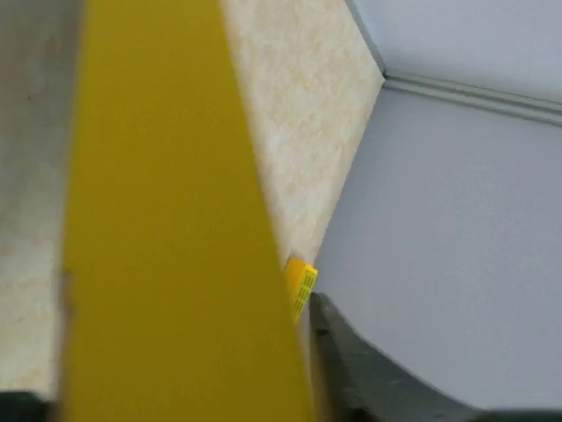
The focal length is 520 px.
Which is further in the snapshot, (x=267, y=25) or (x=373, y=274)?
(x=373, y=274)

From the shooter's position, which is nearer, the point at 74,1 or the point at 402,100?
the point at 74,1

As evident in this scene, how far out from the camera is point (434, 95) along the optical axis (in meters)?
0.964

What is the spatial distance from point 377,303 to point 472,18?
49.3cm

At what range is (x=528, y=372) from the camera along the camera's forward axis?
32.61 inches

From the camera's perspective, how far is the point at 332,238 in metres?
0.994

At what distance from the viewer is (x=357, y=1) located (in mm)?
747

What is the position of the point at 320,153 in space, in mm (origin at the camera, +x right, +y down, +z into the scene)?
(60, -88, 806)

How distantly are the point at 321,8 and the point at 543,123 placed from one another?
0.469 m

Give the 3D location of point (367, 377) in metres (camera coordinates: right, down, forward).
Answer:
(0.015, 0.029, 0.089)

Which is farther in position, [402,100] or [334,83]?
[402,100]

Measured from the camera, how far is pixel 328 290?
978 mm

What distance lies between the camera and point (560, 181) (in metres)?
0.867

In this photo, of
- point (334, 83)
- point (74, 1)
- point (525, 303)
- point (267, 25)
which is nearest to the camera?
point (74, 1)

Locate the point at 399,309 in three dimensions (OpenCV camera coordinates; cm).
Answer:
(21.3, 17.8, 92.3)

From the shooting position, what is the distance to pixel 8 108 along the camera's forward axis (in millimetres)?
341

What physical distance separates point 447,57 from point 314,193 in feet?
1.017

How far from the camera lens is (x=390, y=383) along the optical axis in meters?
0.087

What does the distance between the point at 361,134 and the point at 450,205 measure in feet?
0.663

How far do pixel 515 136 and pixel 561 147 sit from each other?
0.075m

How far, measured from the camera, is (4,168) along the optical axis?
348mm

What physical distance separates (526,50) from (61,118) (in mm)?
638

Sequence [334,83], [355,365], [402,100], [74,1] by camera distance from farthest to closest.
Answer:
[402,100]
[334,83]
[74,1]
[355,365]
